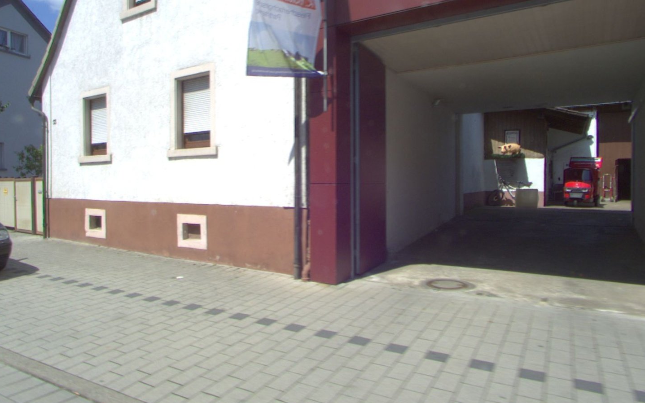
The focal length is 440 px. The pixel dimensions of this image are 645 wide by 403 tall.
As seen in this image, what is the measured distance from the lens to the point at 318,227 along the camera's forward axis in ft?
20.7

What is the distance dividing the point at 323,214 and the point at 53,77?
8391mm

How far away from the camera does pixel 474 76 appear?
29.5 ft

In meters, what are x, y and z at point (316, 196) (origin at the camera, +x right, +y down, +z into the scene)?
(-0.10, -0.07, 6.33)

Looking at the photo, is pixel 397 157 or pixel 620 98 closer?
pixel 397 157

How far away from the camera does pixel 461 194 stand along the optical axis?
14.4m

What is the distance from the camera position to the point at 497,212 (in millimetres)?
15487

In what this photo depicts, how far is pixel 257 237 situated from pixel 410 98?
4.70 metres

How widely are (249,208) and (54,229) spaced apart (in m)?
6.48

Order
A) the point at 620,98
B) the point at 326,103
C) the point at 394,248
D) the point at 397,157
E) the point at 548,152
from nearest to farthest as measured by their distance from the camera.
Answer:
the point at 326,103, the point at 394,248, the point at 397,157, the point at 620,98, the point at 548,152

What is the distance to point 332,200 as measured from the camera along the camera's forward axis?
6.21m

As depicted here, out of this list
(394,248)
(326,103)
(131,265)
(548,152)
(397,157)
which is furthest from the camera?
(548,152)

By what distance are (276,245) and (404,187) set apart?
3545 mm

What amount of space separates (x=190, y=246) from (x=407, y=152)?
15.8 feet

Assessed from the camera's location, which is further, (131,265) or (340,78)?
(131,265)

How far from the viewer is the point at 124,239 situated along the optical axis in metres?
8.97

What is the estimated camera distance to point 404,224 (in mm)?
9321

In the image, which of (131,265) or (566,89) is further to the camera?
(566,89)

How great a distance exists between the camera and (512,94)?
1099 cm

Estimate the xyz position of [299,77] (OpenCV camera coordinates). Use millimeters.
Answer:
(-327, -1647, 6047)

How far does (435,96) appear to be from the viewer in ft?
36.9

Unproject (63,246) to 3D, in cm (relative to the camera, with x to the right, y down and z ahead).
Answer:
(-566, 94, 927)

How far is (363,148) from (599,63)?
4887 millimetres
